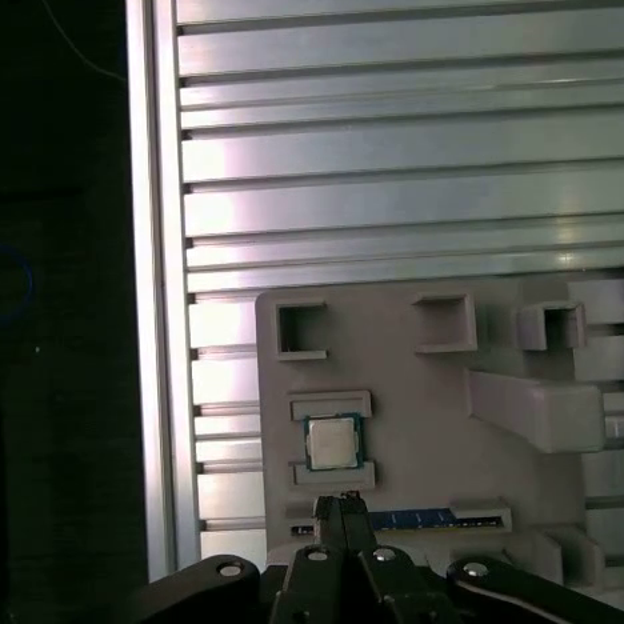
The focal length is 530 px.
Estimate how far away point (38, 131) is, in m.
1.271
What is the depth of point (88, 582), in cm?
120.2
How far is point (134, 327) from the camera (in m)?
1.250
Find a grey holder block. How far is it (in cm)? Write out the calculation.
Location: (556, 416)
Opposite edges: (531, 444), (539, 380)
Apparent span = √((539 - 531)² + (444 - 380)²) = 64 px
Real span ≈ 2.9 cm
Depth = focal length · real span / apparent span = 530 · 2.9 / 64 = 24.0 cm
